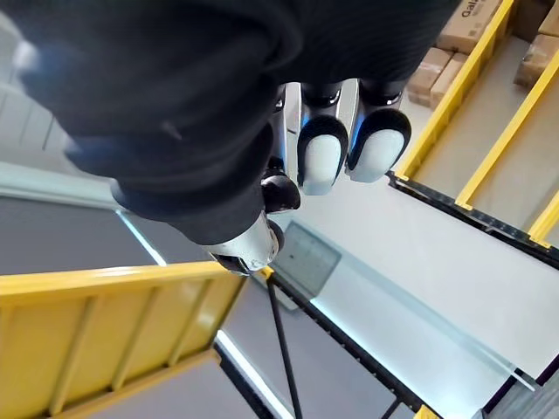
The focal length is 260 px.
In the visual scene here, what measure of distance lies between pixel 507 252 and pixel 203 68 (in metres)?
2.27

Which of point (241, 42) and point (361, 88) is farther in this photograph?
point (361, 88)

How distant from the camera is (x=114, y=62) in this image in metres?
0.04

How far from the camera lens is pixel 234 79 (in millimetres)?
43

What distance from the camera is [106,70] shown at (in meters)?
0.04

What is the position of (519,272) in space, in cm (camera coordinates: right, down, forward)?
(156.5, 34.1, 166.0)

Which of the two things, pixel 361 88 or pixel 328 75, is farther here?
pixel 361 88

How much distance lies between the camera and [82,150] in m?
0.05

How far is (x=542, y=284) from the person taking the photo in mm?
1594

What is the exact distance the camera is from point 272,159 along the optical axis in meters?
0.14

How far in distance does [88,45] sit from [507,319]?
2.34 m

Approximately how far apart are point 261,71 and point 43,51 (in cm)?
3.2

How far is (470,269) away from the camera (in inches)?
70.72

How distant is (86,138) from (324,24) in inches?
1.80

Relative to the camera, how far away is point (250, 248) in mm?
111

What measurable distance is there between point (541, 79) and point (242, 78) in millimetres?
2098

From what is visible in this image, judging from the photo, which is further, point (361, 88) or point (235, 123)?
point (361, 88)

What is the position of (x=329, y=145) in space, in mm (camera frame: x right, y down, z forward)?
(25, -32, 116)

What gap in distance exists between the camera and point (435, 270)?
190.6 cm

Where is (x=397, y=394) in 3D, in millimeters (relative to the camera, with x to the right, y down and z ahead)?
(364, 509, 763)
